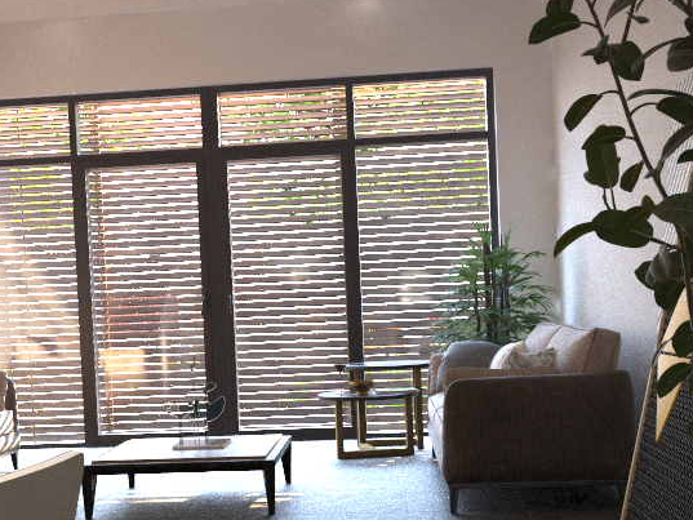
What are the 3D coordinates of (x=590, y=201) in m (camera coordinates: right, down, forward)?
(1.59, -0.37, 7.67)

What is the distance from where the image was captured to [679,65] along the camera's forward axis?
3.20 meters

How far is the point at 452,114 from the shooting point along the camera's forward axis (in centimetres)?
938

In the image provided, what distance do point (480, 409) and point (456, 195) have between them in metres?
3.82

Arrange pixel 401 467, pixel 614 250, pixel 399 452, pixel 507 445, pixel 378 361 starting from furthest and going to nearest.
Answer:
pixel 378 361 → pixel 399 452 → pixel 401 467 → pixel 614 250 → pixel 507 445

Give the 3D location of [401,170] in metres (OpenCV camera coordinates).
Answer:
(0.44, -0.71, 9.37)

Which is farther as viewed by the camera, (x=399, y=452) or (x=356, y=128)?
(x=356, y=128)

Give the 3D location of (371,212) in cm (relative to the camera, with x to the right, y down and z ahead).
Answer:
(19, -38, 937)

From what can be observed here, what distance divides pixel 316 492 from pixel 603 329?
1917 millimetres

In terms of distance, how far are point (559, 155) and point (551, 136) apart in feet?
0.97

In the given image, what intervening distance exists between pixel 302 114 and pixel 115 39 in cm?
163

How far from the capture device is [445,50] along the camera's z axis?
9217 mm

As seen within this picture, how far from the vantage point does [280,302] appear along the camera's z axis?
9.36 m

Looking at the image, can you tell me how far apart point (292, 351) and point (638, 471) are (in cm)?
483

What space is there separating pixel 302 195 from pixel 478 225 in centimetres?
162

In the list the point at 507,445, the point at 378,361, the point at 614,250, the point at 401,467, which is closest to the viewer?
the point at 507,445

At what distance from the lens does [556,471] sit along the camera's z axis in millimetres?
5739

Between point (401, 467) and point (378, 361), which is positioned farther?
point (378, 361)

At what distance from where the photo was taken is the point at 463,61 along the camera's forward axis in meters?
9.21

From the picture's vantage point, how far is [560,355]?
20.0ft

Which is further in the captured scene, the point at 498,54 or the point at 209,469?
the point at 498,54

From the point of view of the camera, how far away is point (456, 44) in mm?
9216

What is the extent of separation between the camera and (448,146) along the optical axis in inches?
369
